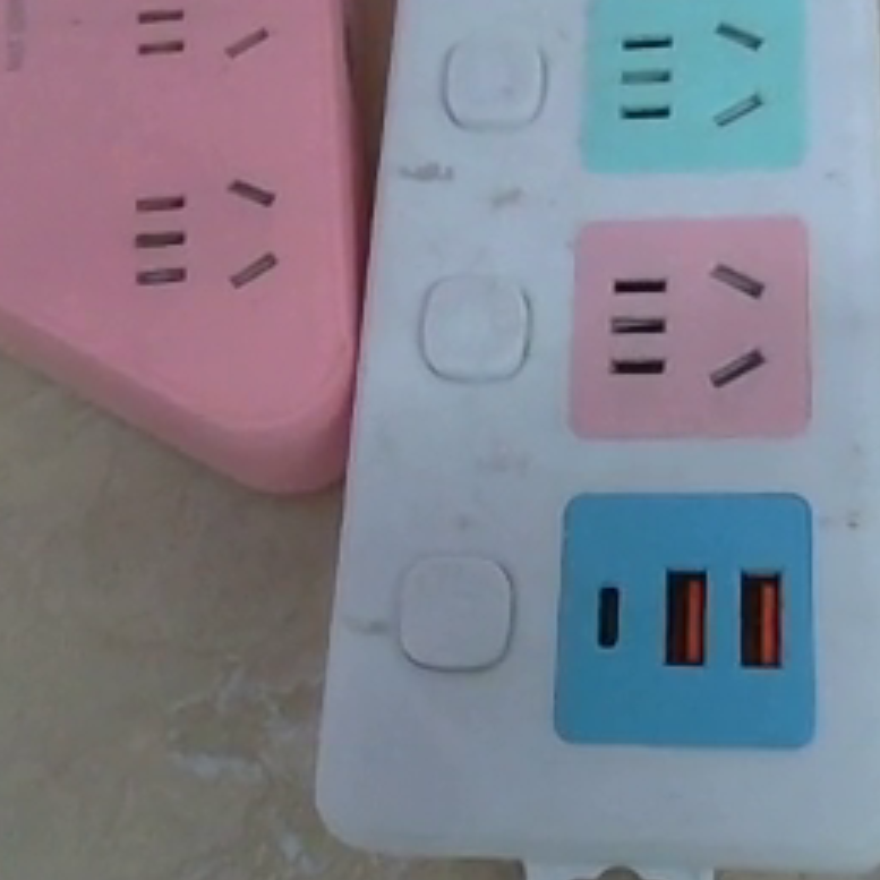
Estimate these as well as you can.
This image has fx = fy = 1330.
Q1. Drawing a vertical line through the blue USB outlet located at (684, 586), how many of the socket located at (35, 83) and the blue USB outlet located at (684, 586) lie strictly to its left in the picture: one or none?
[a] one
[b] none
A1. [a]

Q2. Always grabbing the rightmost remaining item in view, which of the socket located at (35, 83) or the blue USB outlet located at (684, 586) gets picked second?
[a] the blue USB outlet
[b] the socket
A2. [b]

